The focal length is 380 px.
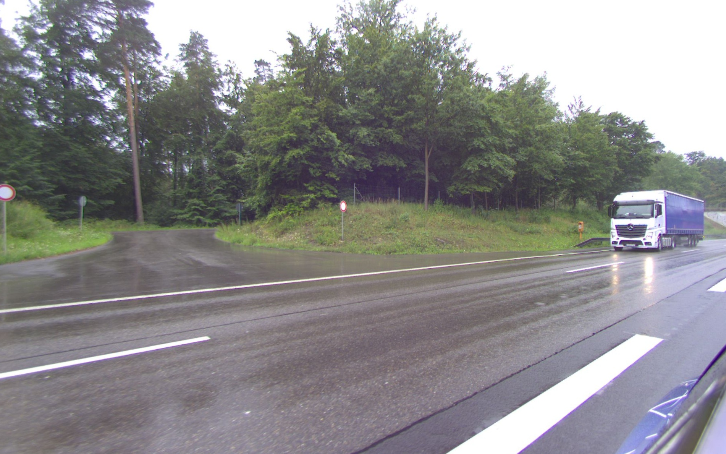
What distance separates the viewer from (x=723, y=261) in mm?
16541

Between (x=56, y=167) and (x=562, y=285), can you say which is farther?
(x=56, y=167)

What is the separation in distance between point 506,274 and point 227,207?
4380cm

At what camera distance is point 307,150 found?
23839mm

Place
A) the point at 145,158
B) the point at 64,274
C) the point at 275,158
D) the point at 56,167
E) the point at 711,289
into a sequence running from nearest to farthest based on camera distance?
1. the point at 711,289
2. the point at 64,274
3. the point at 275,158
4. the point at 56,167
5. the point at 145,158

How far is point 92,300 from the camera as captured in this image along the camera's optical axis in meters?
7.29

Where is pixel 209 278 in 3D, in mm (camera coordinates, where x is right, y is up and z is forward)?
(-4215, -1338, 10311)

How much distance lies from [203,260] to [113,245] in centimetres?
870

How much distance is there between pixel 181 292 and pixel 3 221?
52.1 feet

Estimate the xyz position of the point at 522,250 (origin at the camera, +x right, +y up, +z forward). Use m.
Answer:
(9.72, -1.39, 23.36)

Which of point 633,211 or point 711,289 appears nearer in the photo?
point 711,289

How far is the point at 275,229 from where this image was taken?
79.9 feet

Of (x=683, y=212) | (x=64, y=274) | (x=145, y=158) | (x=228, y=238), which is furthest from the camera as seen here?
(x=145, y=158)

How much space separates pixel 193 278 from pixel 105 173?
4376 cm

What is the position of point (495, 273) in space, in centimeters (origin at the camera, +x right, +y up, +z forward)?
(418, -141, 1203)

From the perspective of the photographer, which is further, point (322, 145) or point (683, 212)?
point (683, 212)

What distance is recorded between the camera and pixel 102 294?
790cm

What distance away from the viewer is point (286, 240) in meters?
21.6

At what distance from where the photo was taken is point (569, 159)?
4126 centimetres

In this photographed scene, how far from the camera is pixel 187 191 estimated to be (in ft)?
156

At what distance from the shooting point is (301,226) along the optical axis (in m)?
23.5

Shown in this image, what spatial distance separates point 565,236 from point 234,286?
30571 mm

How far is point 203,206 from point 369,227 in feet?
109
